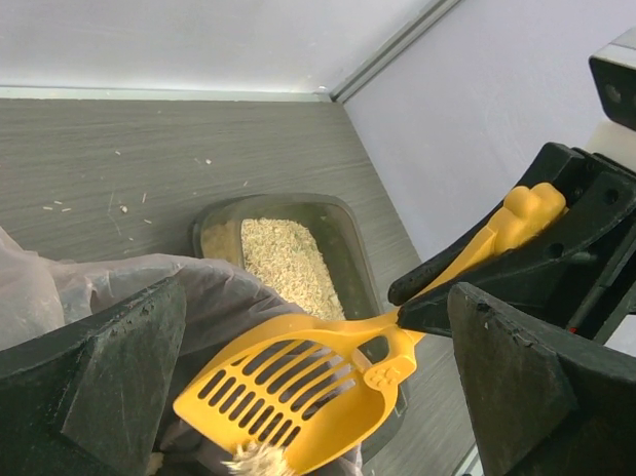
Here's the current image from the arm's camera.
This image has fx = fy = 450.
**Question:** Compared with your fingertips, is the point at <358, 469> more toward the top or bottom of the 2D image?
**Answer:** Bottom.

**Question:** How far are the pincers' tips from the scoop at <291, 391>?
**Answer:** 15.0 centimetres.

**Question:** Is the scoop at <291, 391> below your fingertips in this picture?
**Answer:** Yes.

